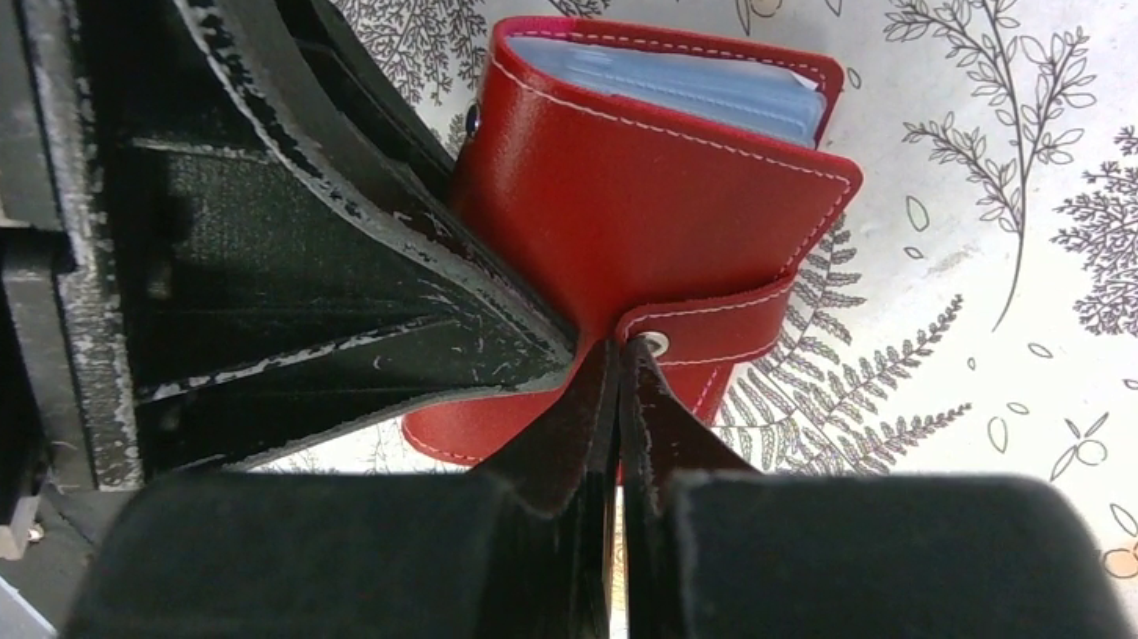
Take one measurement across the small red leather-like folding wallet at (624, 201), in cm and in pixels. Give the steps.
Real span ≈ 7.2 cm
Edges: (459, 157), (807, 251)
Span in the image = √((807 − 459)² + (251 − 157)²) = 360 px
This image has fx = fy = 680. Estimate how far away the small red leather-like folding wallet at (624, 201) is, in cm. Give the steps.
Depth = focal length × real span / span in the image = 680 × 7.2 / 360 = 13.6 cm
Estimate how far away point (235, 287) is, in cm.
10.0
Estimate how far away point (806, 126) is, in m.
0.134
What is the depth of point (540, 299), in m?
0.134
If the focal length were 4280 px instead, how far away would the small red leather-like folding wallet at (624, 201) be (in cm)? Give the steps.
Depth = focal length × real span / span in the image = 4280 × 7.2 / 360 = 85.6 cm
